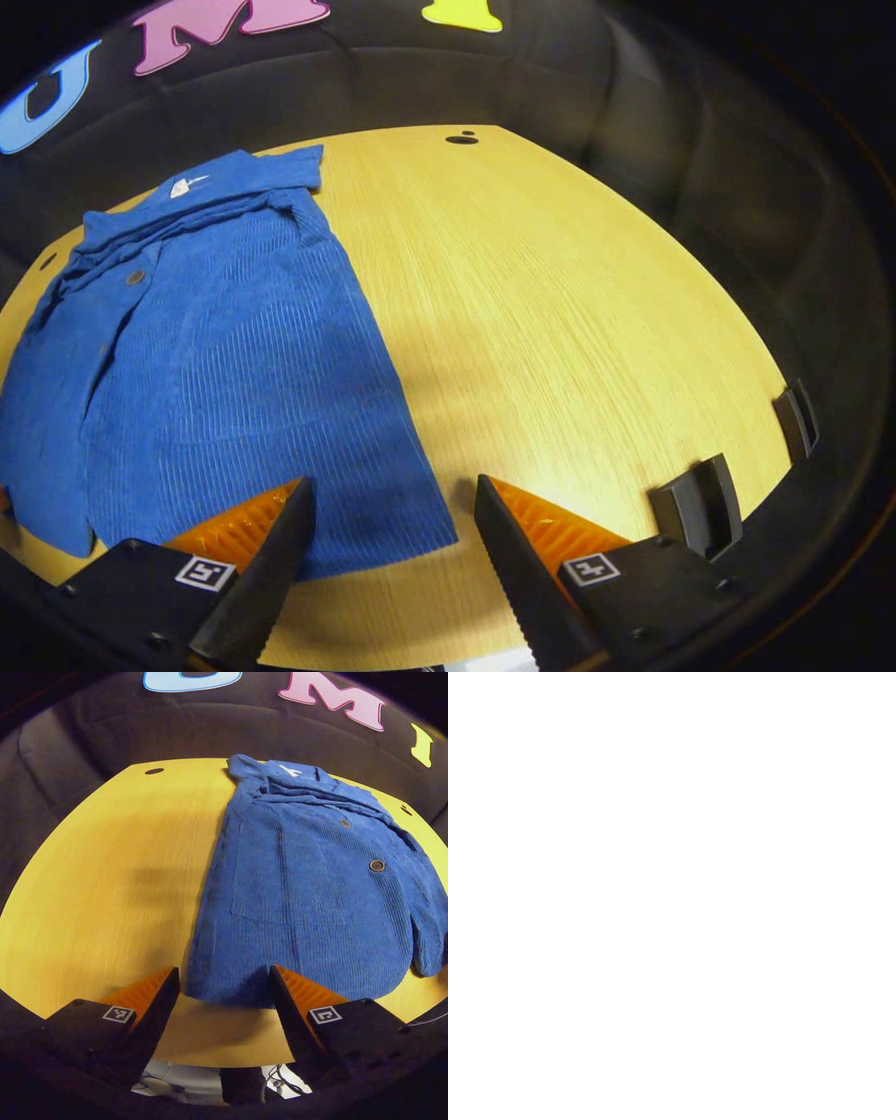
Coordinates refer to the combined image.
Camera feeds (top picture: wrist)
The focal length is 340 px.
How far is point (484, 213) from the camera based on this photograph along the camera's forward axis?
0.994ft

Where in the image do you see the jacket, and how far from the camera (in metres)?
[219, 371], 0.162 metres

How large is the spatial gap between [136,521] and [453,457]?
18.0 centimetres

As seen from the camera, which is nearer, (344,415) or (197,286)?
(344,415)

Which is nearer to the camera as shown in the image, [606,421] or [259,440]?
[259,440]

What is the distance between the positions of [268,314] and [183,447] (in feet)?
0.357

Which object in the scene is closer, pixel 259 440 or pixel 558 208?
pixel 259 440

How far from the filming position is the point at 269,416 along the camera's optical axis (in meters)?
0.148

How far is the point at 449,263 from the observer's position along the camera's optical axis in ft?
0.810

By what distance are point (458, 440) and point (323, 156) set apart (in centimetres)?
50.5

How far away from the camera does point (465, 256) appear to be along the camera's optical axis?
9.95 inches

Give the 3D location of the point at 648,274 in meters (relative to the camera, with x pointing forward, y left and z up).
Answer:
(0.260, -0.184, 0.064)

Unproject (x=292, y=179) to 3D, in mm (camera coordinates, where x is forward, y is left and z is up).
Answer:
(318, 168, 211)

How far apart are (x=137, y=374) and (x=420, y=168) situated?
0.398m

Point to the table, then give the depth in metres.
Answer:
[583, 319], 0.216 metres

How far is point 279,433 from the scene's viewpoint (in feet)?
0.471

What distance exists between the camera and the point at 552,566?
0.240 ft

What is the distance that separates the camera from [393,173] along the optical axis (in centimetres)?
36.8

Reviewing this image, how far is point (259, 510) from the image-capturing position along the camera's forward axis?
0.311 ft
